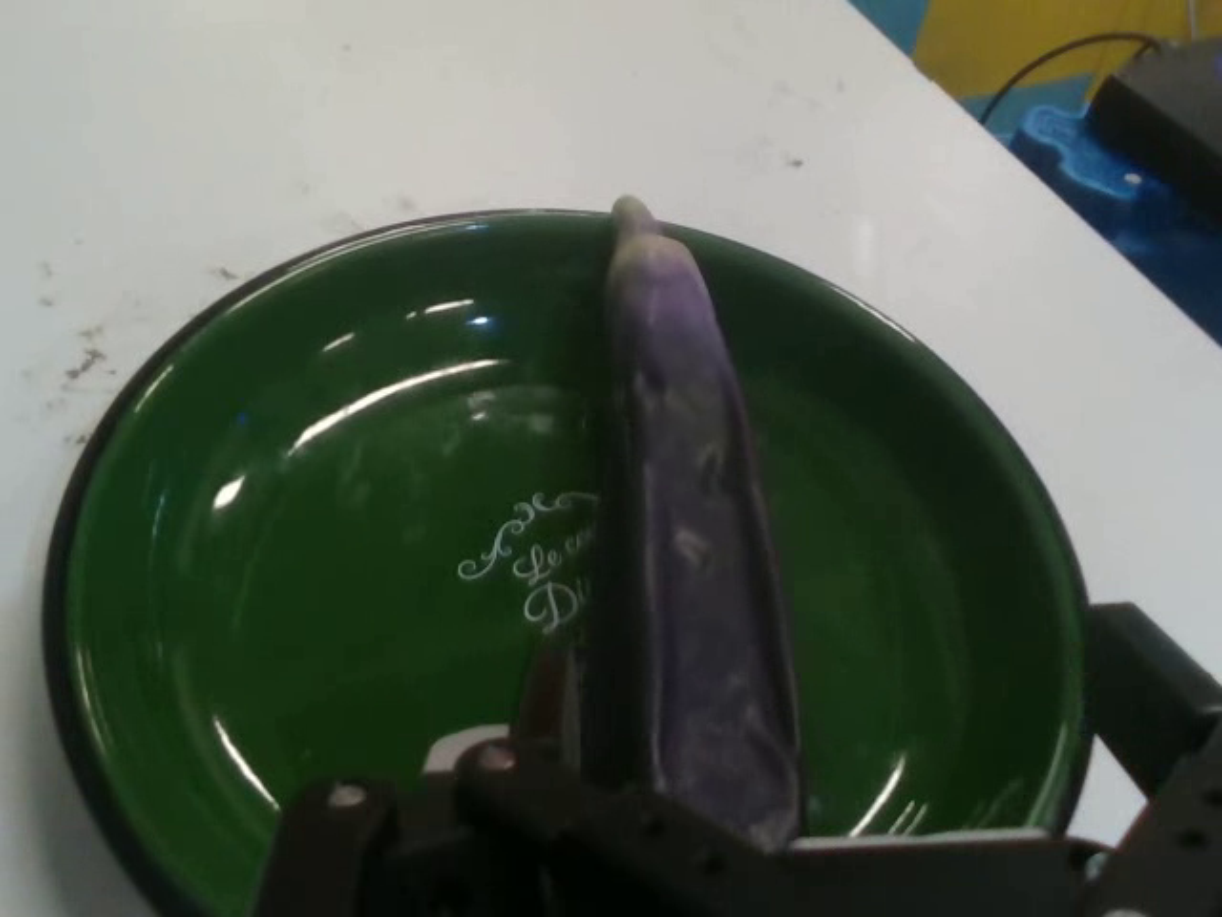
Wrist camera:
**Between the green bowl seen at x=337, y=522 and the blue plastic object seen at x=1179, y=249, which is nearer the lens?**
green bowl

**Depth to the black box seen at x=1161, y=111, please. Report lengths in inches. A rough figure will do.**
32

